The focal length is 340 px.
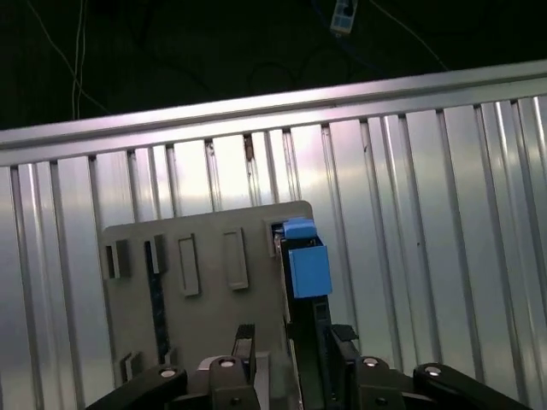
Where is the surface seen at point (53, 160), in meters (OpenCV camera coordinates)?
(-0.223, -0.050, 0.343)

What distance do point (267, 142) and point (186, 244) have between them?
130 millimetres

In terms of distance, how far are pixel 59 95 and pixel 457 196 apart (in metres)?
1.34

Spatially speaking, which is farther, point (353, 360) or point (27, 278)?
point (27, 278)

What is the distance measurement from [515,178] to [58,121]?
1350mm

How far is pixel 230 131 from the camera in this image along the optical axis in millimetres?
345

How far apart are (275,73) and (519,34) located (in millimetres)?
888

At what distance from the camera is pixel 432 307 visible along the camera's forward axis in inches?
13.45

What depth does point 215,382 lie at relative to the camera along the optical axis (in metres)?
0.10

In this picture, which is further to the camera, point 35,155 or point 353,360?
point 35,155

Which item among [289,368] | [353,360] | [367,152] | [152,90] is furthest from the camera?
[152,90]

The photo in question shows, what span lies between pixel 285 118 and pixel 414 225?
171 millimetres

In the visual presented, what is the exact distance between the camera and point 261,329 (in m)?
0.33

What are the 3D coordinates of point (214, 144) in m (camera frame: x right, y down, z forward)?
(-0.057, -0.065, 0.345)

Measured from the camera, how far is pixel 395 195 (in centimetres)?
34.7

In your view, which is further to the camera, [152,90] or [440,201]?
[152,90]

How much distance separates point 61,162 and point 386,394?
36.3 cm

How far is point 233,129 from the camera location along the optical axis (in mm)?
345

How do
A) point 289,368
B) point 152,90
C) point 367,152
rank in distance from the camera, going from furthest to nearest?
point 152,90
point 367,152
point 289,368

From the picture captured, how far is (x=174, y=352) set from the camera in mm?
323

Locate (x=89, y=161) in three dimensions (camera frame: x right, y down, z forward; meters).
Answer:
(-0.187, -0.048, 0.345)

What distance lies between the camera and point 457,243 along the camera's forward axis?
345 millimetres

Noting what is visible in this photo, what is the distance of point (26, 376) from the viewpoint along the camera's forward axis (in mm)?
334
